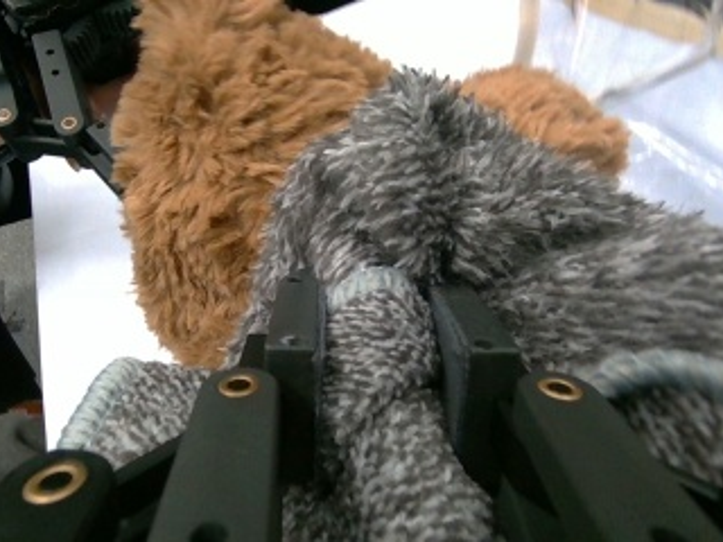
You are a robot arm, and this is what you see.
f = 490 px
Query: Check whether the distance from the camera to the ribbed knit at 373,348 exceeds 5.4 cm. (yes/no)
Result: Yes
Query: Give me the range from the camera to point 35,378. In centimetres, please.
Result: It's 51.6 cm away.
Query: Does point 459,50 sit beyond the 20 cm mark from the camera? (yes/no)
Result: Yes
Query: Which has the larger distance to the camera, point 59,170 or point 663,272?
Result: Point 59,170 is farther.
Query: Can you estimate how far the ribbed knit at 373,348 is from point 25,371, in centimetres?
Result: I'd say 56.4 cm.
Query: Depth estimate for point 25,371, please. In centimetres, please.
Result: That's 49.9 cm.
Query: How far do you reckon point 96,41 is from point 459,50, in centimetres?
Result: Around 34.1 cm, point to point.
